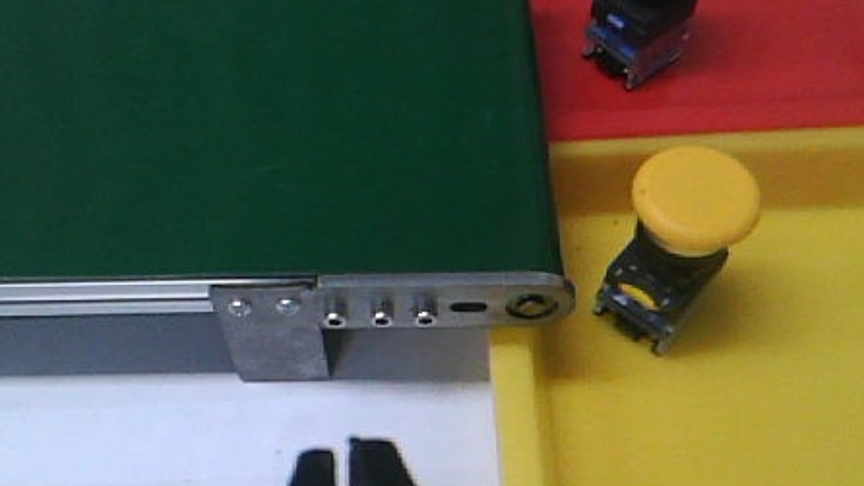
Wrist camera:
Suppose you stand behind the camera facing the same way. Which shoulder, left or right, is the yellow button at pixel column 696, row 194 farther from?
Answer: Left
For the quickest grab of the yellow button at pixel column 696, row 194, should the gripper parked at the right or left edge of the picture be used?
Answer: Right
